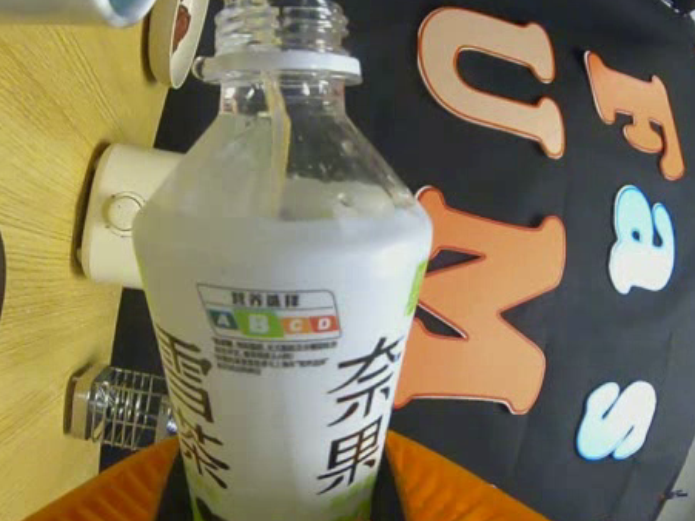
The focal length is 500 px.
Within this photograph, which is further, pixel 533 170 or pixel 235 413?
pixel 533 170

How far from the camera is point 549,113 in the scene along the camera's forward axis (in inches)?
28.34

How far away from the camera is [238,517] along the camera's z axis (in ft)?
0.340

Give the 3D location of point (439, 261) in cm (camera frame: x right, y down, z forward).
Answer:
(12.4, 0.2, 66.7)

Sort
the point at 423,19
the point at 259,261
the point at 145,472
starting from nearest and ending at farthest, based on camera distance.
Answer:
the point at 259,261
the point at 145,472
the point at 423,19

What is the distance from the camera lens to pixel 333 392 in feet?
0.295

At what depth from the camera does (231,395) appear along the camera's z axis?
88 mm

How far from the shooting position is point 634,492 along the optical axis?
83.6 centimetres

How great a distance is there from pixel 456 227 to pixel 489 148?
0.461 feet

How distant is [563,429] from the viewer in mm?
756

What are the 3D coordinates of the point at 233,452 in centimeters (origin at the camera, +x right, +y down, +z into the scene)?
(-2.2, 4.5, 9.5)

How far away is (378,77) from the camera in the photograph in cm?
63.1

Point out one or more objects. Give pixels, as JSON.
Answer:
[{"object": "clear plastic juice bottle", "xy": [284, 298]}, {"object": "ribbed clear glass", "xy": [120, 406]}]

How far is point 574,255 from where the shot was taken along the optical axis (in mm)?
743

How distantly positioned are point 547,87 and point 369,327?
2.560ft

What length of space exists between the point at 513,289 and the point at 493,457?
30.2cm

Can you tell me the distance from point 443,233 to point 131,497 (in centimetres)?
60.3

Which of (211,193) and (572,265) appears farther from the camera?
(572,265)
